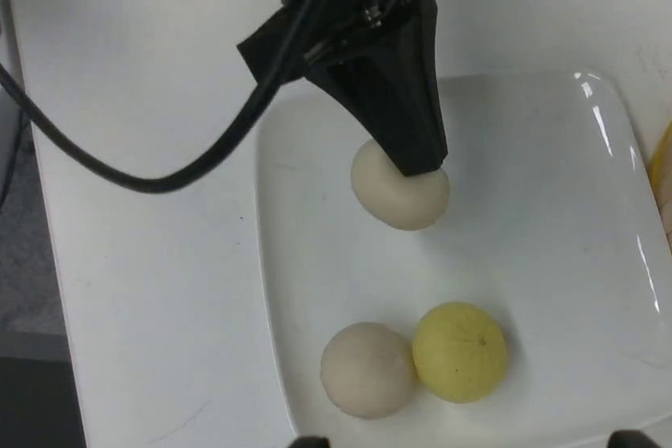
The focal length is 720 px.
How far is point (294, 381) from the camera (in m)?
0.399
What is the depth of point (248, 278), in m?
0.428
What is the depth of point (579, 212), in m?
0.459
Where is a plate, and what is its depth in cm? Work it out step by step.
Position in the image: (542, 248)
Endpoints: (266, 290), (664, 236)
Span in pixels = sqrt((664 - 266)**2 + (290 - 236)**2) = 402 px
Actual span ~ 24.2 cm
Depth = focal length * actual span / span in pixels = 720 * 24.2 / 402 = 43.3 cm
